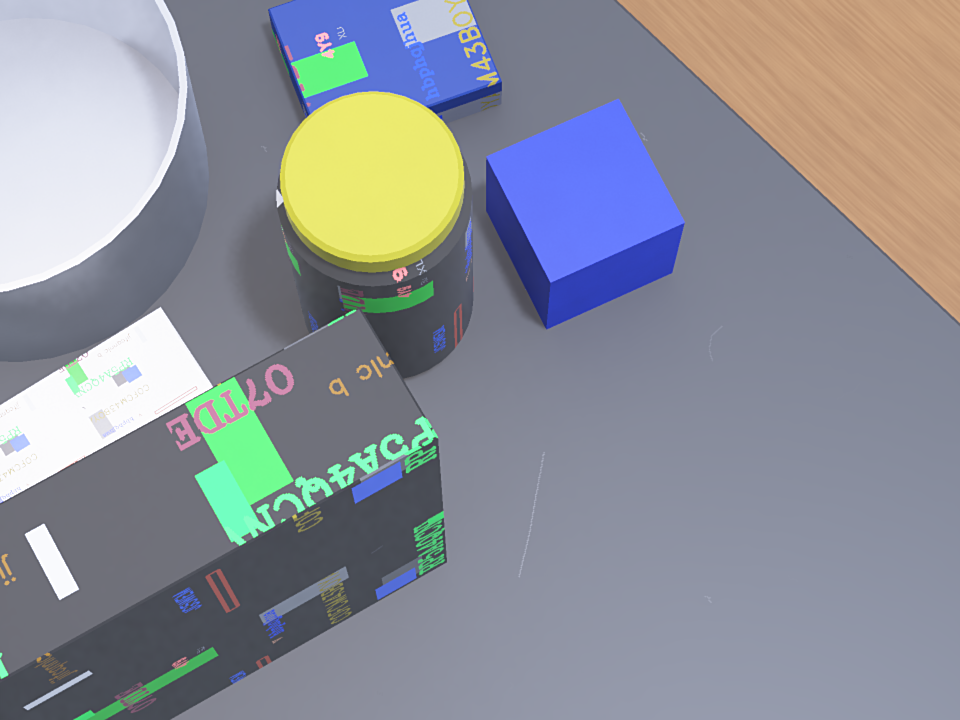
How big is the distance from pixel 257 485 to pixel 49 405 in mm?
168

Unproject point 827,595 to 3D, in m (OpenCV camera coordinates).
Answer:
(0.145, 0.098, 0.903)

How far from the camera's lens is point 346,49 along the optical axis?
951 millimetres

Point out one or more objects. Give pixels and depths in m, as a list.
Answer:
- jar (381,224): 0.796 m

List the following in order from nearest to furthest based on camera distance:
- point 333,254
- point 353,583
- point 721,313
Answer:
point 333,254
point 353,583
point 721,313

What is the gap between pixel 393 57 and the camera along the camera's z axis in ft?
3.12

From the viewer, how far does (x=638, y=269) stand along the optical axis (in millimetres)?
919

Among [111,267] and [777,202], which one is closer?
[111,267]

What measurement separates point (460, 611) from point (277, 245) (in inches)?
7.14

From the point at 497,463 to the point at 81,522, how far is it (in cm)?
25.1

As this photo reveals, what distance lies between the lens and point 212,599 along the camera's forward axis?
29.48 inches

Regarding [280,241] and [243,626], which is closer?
[243,626]

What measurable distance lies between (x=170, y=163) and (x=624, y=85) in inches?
8.81

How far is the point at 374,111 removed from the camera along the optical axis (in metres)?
0.81

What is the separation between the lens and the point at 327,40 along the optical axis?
0.95 metres

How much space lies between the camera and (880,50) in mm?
1827

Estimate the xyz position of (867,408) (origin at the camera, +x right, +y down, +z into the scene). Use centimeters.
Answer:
(16.6, 2.1, 92.8)

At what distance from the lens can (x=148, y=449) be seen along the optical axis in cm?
71.8
